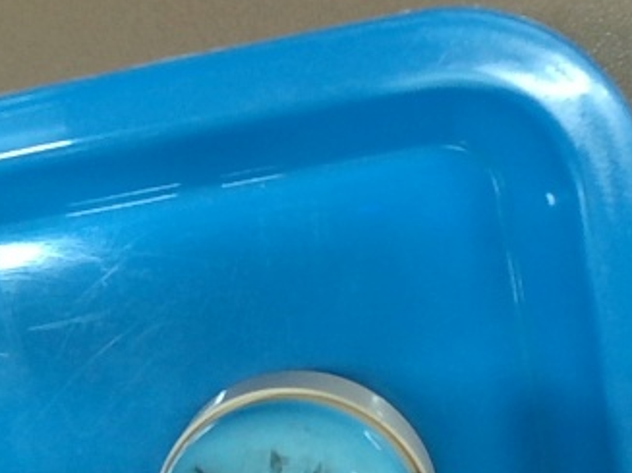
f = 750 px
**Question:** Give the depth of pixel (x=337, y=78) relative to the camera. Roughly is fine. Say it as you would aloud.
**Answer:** One hundred thirty-six millimetres

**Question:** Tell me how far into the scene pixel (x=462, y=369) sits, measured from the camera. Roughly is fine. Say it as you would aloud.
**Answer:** One hundred sixty-seven millimetres

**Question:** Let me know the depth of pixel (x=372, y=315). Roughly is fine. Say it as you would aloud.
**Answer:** One hundred sixty-nine millimetres

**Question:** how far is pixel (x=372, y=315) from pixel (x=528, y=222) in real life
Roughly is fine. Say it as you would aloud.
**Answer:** Forty millimetres

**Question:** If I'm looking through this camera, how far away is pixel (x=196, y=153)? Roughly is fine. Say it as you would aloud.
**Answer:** One hundred fifty-two millimetres

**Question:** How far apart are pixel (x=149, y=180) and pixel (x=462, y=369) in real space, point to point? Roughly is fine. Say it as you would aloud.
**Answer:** Eighty-one millimetres

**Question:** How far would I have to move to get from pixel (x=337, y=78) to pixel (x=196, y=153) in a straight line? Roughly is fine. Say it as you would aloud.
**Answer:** Thirty-five millimetres

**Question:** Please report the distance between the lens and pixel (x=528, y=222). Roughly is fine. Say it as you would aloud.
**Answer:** One hundred fifty-five millimetres

